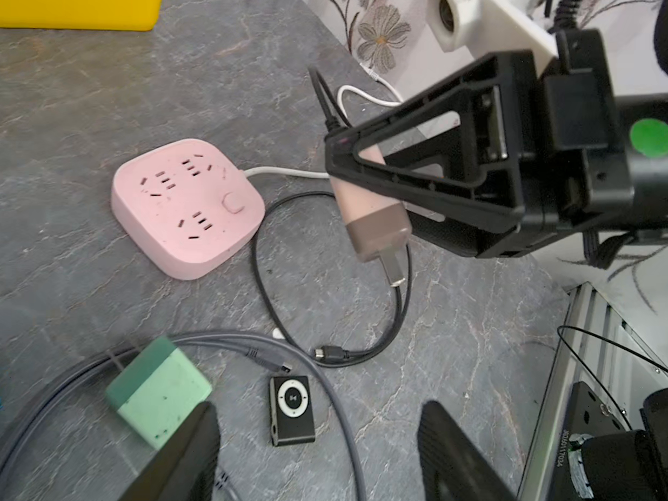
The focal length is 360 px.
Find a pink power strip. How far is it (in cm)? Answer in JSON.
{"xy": [188, 206], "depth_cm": 27.9}
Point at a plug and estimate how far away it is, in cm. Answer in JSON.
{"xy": [375, 217], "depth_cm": 15.7}
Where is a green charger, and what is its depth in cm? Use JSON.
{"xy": [159, 388], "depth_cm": 20.4}
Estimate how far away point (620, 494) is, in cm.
30.7
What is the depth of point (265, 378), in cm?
26.7
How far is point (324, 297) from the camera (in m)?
0.331
